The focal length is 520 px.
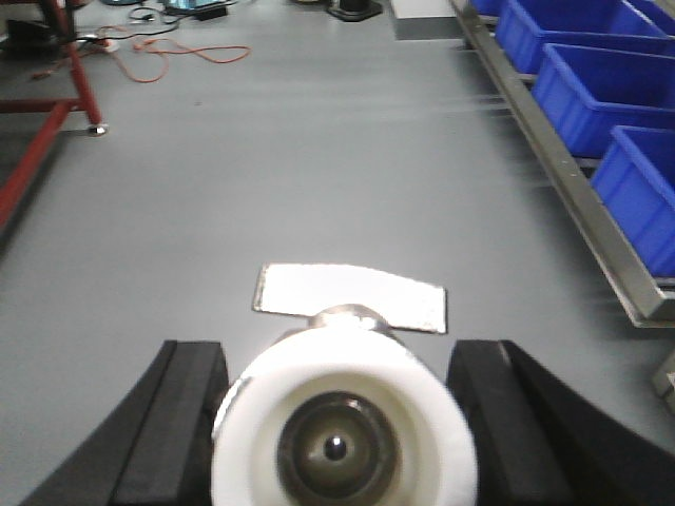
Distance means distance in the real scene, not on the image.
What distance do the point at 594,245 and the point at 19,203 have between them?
1.756 meters

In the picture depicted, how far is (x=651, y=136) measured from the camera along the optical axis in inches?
49.06

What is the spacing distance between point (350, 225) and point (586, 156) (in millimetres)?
717

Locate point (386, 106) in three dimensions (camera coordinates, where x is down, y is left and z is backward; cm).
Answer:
(-54.0, -20.0, -218.9)

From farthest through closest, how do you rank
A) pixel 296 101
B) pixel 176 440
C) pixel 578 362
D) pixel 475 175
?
pixel 296 101, pixel 475 175, pixel 578 362, pixel 176 440

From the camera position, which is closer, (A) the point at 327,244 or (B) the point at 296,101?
(A) the point at 327,244

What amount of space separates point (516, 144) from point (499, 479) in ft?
6.791

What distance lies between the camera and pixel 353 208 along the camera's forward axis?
1.776m

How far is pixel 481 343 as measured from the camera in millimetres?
129

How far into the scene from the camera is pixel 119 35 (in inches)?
101.53

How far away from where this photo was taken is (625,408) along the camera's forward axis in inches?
51.38

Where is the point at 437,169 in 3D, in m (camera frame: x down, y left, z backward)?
(-0.246, -0.361, -1.918)

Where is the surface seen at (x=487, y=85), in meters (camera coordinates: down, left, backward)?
(-0.657, -0.651, -2.302)

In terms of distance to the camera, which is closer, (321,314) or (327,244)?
(321,314)

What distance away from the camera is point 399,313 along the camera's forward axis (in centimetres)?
27.8

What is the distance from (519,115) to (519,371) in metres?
1.697

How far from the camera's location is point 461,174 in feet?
6.237

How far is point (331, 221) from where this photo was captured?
68.22 inches

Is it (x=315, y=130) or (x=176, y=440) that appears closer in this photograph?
(x=176, y=440)

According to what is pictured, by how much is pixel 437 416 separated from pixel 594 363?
146.7cm

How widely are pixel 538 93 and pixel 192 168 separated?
1186 mm

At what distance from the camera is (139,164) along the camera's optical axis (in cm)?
191.8

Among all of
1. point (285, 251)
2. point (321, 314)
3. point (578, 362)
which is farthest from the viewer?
point (285, 251)
